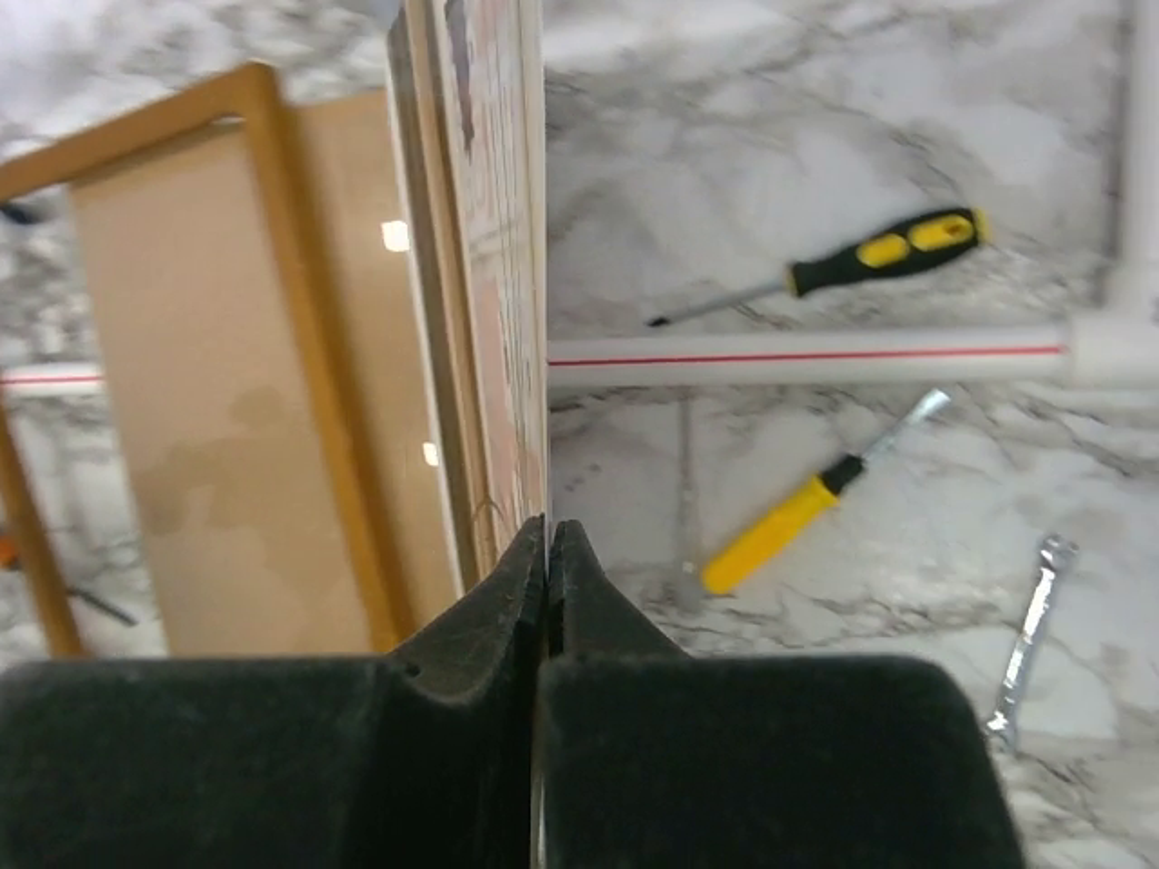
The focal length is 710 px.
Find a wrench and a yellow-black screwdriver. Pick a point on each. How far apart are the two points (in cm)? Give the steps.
Wrench: at (1024, 634), depth ≈ 33.2 cm
Yellow-black screwdriver: at (888, 254), depth ≈ 30.8 cm
Difference across the image ≈ 18.9 cm
Depth difference = 33.2 − 30.8 = 2.4 cm
Straight-line distance = √(difference across the image² + depth difference²) = √(18.9² + 2.4²) = 19.1 cm
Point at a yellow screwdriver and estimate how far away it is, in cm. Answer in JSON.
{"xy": [790, 525], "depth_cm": 34.8}
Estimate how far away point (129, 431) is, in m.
0.484
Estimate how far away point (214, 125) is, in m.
0.395
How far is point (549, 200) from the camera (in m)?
0.383
